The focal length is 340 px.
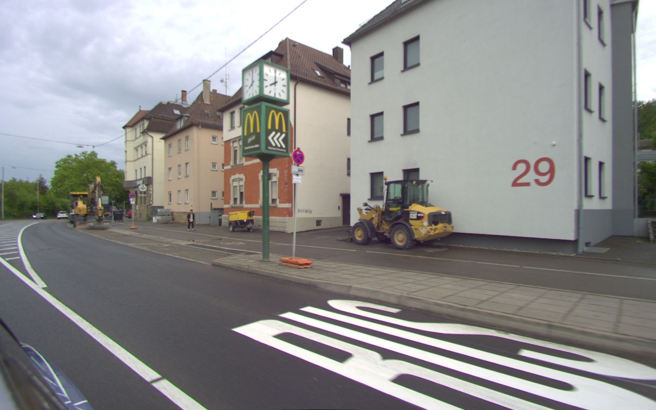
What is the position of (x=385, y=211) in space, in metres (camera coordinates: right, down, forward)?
(2.63, 0.31, 14.22)

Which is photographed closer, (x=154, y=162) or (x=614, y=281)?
(x=614, y=281)

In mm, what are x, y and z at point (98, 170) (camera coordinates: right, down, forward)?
(-46536, -6796, 70745)

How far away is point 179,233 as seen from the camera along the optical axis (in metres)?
23.2

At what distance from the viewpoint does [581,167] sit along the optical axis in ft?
34.9

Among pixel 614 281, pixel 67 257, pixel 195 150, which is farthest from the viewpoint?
pixel 195 150

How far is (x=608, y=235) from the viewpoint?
12.8 meters

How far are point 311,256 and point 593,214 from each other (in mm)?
9584

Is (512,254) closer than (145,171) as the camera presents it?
Yes

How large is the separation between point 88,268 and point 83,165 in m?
73.4

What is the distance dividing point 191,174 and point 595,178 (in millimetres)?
32600

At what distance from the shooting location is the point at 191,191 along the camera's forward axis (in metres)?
34.9

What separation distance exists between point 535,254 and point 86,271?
1299cm

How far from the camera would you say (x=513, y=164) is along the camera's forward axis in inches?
461

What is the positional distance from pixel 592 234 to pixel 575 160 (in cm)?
285

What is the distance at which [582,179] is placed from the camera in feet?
34.1

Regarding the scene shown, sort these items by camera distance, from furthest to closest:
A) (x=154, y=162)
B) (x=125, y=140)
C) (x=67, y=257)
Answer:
(x=125, y=140) → (x=154, y=162) → (x=67, y=257)

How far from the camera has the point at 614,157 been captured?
13.5 meters

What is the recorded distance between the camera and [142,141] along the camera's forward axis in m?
50.1

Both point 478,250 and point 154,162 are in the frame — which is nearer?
point 478,250

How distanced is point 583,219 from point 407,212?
5.29 metres

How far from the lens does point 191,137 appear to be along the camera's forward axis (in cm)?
3515

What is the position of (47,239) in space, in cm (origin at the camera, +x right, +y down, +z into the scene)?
(-1513, 190, 1872)
